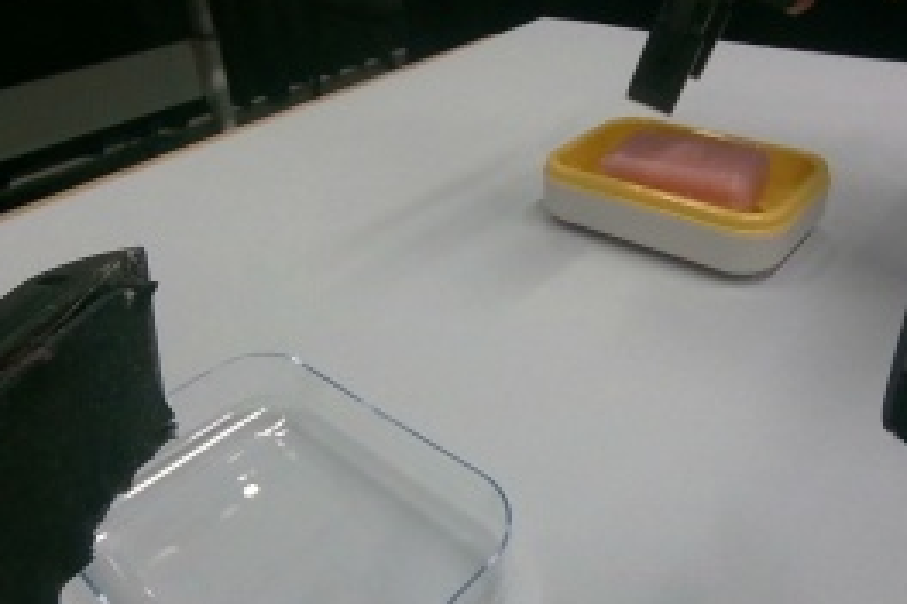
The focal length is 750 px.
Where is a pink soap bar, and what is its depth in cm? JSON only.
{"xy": [709, 169], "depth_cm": 36.4}
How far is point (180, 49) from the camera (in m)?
1.856
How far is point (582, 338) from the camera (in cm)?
32.4
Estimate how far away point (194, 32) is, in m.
1.799
